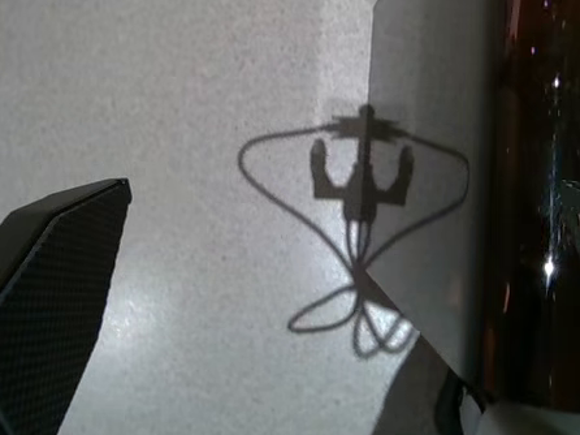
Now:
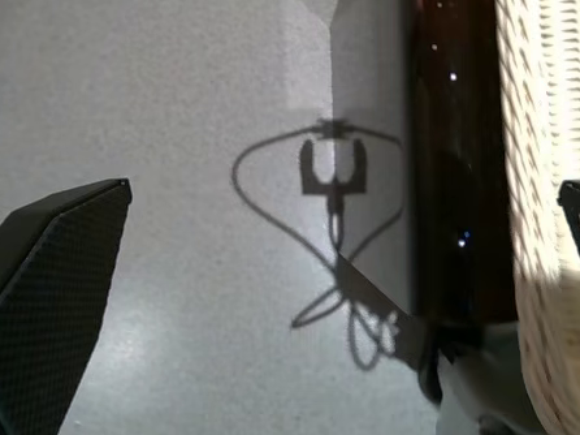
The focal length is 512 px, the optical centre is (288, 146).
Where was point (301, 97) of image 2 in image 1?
[333, 83]
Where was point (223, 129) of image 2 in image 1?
[242, 111]
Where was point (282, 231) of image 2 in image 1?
[297, 231]
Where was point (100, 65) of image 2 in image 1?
[116, 29]
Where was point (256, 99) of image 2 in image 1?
[283, 82]
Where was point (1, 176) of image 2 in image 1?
out of view
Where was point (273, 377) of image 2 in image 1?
[271, 391]
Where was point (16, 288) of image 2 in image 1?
on the gripper
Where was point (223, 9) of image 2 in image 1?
out of view
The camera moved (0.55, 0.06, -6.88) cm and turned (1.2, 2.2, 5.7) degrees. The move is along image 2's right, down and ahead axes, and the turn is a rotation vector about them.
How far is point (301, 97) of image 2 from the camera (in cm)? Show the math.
Same point in image 1: (333, 83)
Lens distortion: small
Without the rotation = (333, 83) rotated by (-1.2, -2.2, -5.7) degrees = (307, 91)
Parallax in x = 307 - 301 = 6 px, too small to triangulate
Depth by eye ≈ 63.6 cm
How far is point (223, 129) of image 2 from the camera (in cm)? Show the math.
Same point in image 1: (242, 111)
Lens distortion: small
Without the rotation = (242, 111) rotated by (-1.2, -2.2, -5.7) degrees = (219, 127)
Parallax in x = 219 - 223 = -4 px, too small to triangulate
Depth by eye ≈ 64.7 cm
